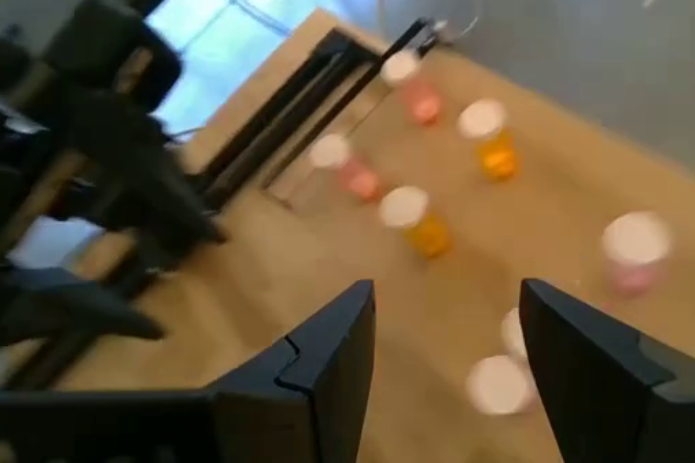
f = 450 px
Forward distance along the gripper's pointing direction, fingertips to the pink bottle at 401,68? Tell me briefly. The pink bottle at 401,68: 23.9 cm.
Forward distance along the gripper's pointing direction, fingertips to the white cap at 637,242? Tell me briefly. The white cap at 637,242: 9.7 cm.
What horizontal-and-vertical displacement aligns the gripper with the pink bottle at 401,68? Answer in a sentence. Adjust 1.9 cm left and 4.6 cm up.
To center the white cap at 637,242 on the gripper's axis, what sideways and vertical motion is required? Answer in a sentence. It's 9.6 cm right and 2.8 cm down in the gripper's frame.
